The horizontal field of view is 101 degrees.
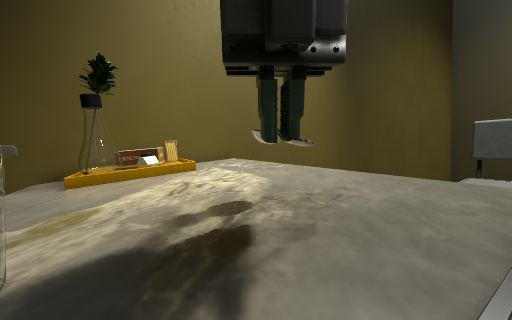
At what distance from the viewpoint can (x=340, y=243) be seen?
0.481 feet

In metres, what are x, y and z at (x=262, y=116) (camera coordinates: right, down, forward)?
(0.005, -0.036, 0.175)

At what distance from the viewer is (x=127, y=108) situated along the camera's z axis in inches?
27.32

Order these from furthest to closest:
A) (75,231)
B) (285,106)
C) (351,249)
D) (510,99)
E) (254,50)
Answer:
(510,99) > (75,231) > (285,106) > (254,50) > (351,249)

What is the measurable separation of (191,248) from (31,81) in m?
0.761

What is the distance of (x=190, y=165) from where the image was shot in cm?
58.6

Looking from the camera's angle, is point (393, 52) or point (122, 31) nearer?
point (122, 31)

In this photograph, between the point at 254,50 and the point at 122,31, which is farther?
the point at 122,31

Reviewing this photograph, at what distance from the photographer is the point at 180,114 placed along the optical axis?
2.544 ft

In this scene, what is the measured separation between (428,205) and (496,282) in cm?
11.2

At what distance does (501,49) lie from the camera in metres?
1.610

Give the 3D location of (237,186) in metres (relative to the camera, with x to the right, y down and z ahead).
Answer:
(-0.030, 0.044, 0.349)

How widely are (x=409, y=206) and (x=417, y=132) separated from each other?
1.812 metres

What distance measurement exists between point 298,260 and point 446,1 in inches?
103.24

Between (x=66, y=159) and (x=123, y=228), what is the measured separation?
60.2 centimetres

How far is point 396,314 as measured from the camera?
8.8 centimetres

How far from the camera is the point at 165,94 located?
2.452ft

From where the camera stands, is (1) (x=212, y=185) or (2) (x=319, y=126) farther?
(2) (x=319, y=126)

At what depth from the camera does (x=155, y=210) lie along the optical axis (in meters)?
0.257

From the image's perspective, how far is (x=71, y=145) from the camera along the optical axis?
0.629 metres

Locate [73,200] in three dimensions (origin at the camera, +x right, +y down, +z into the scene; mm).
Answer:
(-300, 67, 350)

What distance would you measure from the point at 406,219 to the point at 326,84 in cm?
108.4

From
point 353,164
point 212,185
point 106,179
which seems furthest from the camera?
point 353,164
